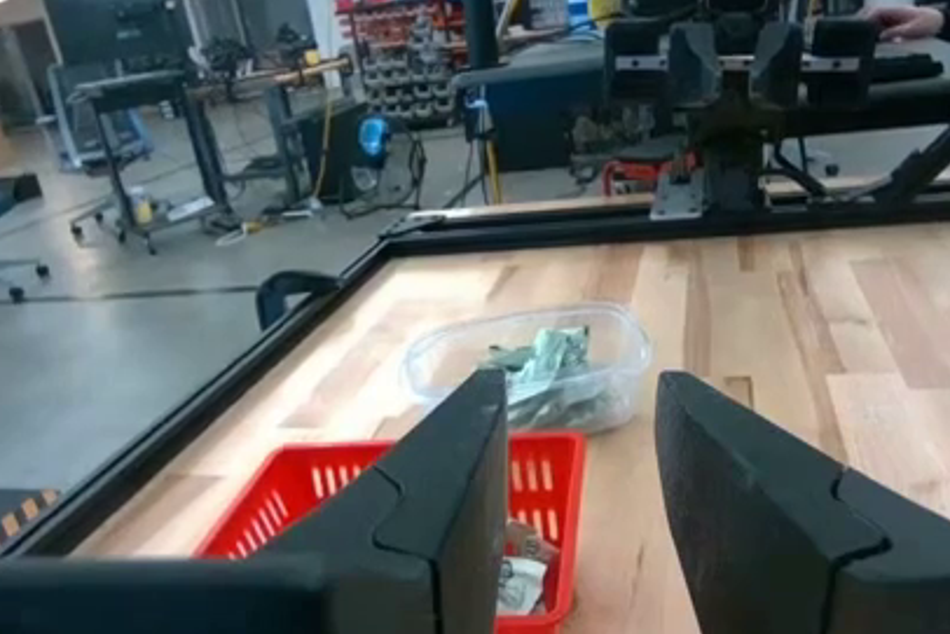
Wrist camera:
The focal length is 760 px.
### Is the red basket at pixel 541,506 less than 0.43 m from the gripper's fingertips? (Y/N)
Y

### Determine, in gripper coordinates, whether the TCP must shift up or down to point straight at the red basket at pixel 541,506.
down

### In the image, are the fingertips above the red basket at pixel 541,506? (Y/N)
Y

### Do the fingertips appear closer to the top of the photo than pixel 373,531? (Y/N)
Y

